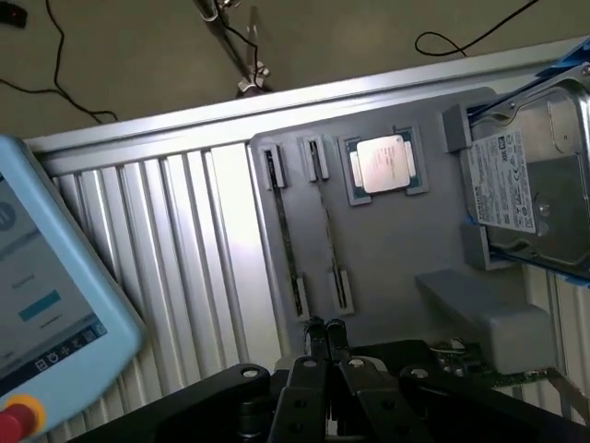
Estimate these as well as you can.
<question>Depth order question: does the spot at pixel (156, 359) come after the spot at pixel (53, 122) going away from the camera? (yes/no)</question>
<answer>No.</answer>
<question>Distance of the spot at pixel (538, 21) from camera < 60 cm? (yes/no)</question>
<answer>No.</answer>
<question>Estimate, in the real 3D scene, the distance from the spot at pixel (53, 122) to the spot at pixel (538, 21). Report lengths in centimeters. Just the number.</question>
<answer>163.7</answer>
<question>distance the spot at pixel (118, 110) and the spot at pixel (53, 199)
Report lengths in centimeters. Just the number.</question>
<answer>107.2</answer>
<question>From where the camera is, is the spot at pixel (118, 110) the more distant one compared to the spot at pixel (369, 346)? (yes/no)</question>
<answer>Yes.</answer>
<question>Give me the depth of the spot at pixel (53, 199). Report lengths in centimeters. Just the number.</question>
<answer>28.9</answer>
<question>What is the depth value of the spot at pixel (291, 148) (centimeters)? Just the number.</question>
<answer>30.4</answer>
